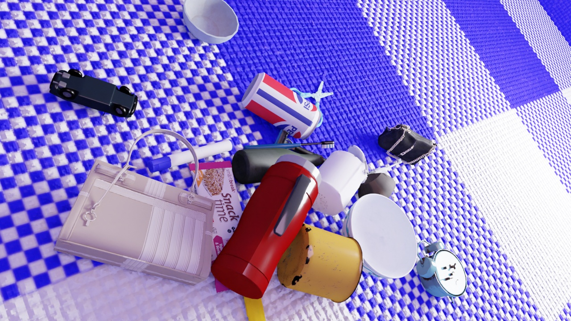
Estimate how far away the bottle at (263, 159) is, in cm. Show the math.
Edge pixels: (231, 168), (323, 159)
Physical size across the line of sight: about 15.6 cm
Apparent size = sqrt((323 - 231)^2 + (168 - 159)^2) = 92 px
Focal length: about 410 px
Distance = focal length * physical size / apparent size = 410 * 15.6 / 92 = 69.5 cm
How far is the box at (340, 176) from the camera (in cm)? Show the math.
Edge pixels: (359, 148), (315, 210)
Physical size across the line of sight: about 13.5 cm
Apparent size = sqrt((359 - 315)^2 + (210 - 148)^2) = 76 px
Distance = focal length * physical size / apparent size = 410 * 13.5 / 76 = 72.8 cm
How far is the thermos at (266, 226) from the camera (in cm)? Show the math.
Edge pixels: (306, 159), (231, 290)
Physical size across the line of sight: about 20.9 cm
Apparent size = sqrt((306 - 231)^2 + (290 - 159)^2) = 151 px
Distance = focal length * physical size / apparent size = 410 * 20.9 / 151 = 56.7 cm
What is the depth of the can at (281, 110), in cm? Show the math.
Edge pixels: (248, 86), (316, 127)
Physical size across the line of sight: about 14.3 cm
Apparent size = sqrt((316 - 248)^2 + (127 - 86)^2) = 79 px
Distance = focal length * physical size / apparent size = 410 * 14.3 / 79 = 74.2 cm
